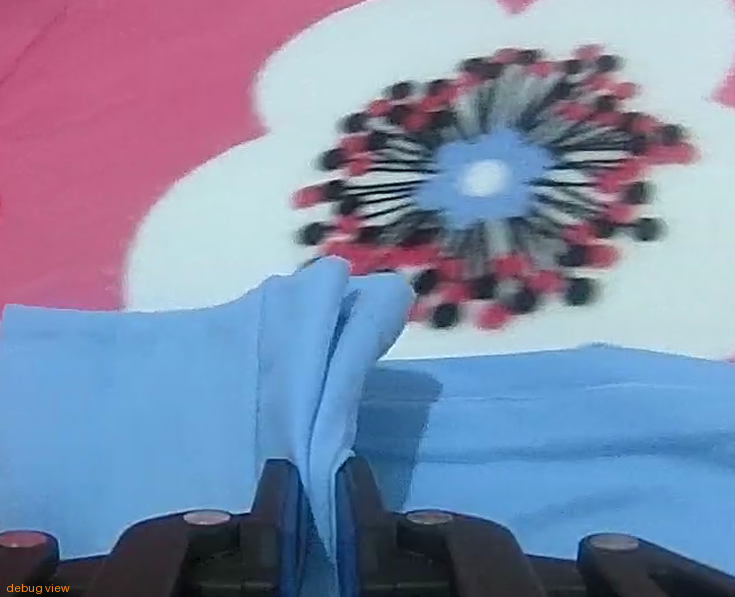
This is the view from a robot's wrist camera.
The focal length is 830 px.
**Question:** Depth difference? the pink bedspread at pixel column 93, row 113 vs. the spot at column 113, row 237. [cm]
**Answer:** 5.1 centimetres

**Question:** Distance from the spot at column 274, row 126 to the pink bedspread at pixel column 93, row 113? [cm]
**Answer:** 10.0 centimetres

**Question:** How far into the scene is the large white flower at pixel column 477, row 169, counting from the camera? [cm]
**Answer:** 29.3 centimetres

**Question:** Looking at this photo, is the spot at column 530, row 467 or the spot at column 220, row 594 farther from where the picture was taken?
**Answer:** the spot at column 530, row 467

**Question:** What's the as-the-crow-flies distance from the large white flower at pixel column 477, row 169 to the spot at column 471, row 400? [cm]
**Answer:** 9.6 centimetres

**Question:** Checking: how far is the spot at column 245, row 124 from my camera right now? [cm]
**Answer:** 33.7 centimetres

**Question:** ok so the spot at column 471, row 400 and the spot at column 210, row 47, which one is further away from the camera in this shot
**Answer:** the spot at column 210, row 47

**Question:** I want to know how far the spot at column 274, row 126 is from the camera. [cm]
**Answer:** 33.2 centimetres

